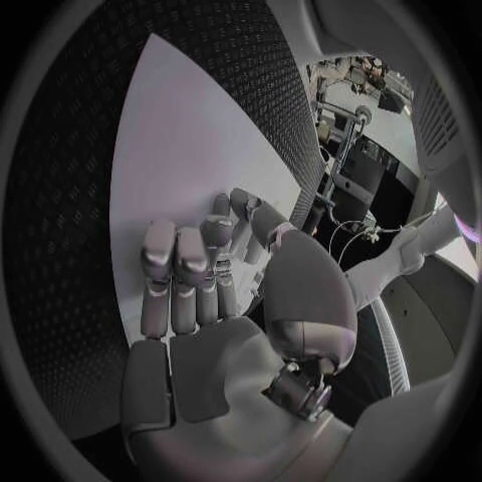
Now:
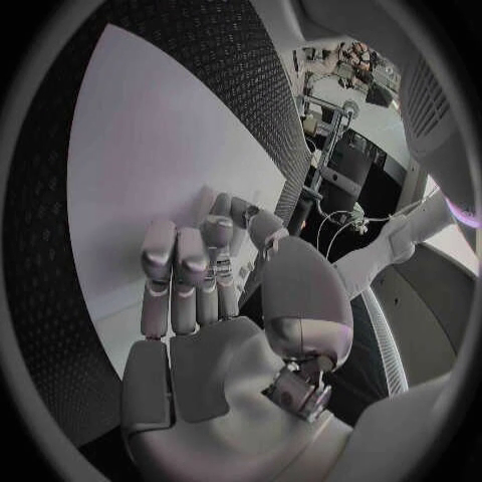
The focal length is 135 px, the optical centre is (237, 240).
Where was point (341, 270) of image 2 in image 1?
[352, 280]
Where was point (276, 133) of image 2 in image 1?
[291, 140]
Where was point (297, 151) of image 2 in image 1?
[311, 158]
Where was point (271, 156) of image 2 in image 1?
[286, 162]
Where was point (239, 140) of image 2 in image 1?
[258, 147]
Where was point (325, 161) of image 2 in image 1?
[338, 168]
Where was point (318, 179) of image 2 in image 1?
[331, 186]
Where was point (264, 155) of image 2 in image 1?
[280, 162]
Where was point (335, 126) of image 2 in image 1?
[349, 133]
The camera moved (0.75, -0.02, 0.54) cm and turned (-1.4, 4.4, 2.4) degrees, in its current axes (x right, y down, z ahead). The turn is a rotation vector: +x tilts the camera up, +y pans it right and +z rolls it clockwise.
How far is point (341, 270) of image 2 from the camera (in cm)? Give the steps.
Match in image 1: (352, 280)
Lens distortion: too large to triangulate
Estimated depth ≈ 34.6 cm
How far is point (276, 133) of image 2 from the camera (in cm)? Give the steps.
Match in image 1: (291, 140)
Lens distortion: too large to triangulate
Estimated depth ≈ 20.7 cm
